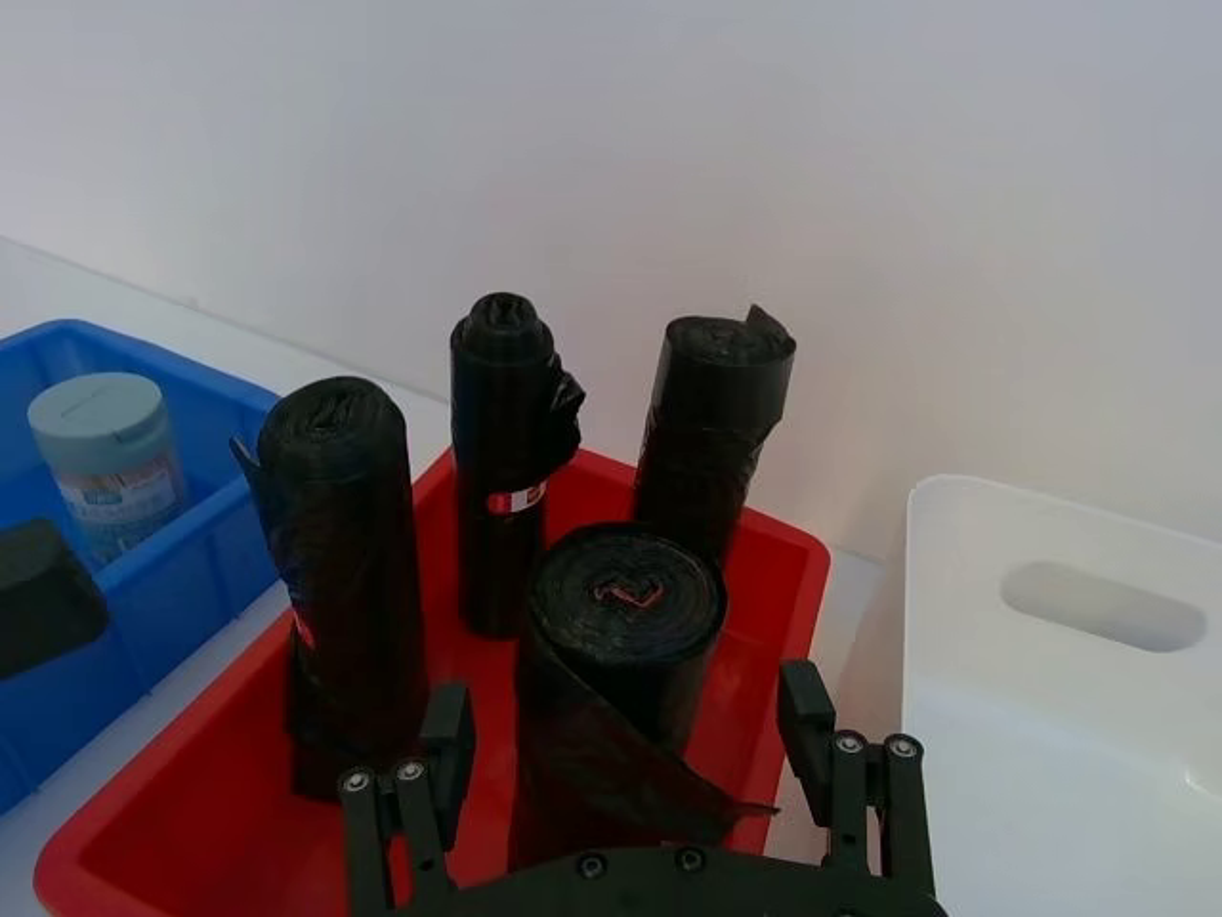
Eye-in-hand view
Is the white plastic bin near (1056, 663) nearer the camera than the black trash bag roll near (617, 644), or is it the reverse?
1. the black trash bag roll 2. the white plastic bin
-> 1.
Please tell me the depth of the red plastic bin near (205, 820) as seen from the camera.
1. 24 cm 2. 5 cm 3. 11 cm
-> 1.
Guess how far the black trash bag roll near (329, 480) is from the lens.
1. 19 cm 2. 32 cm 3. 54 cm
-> 1.
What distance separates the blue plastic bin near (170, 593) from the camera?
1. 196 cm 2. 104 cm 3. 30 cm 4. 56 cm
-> 3.
